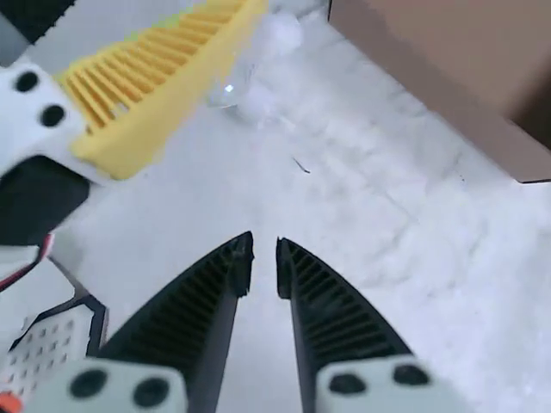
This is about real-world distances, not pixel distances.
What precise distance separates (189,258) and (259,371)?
85mm

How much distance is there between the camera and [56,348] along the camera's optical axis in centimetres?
24.7

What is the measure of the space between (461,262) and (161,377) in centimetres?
21.8

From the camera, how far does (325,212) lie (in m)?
0.249

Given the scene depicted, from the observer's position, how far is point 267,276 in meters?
0.250

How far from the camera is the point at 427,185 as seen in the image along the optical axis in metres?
0.247

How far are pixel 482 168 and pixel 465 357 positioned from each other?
119 mm

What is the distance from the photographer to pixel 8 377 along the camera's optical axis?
24.6cm

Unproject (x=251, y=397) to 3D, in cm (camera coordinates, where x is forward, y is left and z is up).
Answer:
(24.9, 2.0, -12.1)

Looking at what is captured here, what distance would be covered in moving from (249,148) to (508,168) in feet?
0.529

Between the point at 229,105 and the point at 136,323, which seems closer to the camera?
the point at 136,323

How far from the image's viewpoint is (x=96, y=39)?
0.255 metres

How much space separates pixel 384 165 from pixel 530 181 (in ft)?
0.282

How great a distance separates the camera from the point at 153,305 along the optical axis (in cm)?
10.0

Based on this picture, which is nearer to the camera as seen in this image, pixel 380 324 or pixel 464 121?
pixel 380 324

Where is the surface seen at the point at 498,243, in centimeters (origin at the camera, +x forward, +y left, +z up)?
(24.4, -13.5, -2.3)

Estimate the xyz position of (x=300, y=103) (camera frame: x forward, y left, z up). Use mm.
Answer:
(249, -11, 66)

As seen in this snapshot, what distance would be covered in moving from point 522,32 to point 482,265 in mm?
144

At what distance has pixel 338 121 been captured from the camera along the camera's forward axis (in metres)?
0.249

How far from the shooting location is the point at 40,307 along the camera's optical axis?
0.810 feet
